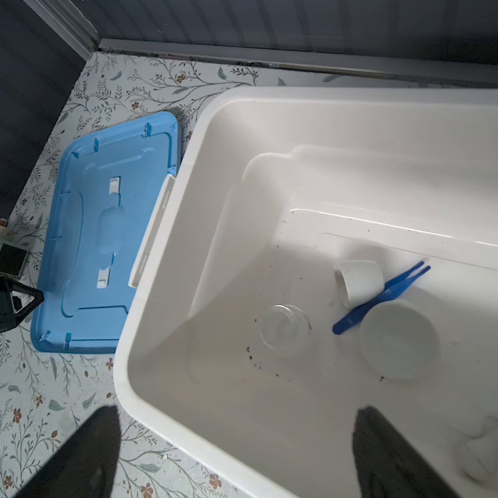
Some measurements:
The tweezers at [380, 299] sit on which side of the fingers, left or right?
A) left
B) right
B
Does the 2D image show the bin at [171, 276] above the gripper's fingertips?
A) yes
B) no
A
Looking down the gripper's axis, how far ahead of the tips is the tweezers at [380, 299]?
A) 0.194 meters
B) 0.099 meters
A
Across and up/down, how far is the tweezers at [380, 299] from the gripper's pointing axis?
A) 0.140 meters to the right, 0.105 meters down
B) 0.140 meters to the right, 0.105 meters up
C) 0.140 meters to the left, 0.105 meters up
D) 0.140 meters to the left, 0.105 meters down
A
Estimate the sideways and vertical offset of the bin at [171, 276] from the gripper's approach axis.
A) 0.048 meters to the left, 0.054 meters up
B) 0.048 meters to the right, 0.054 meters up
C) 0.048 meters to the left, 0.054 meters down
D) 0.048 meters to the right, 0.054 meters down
C
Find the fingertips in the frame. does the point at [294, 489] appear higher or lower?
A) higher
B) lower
B
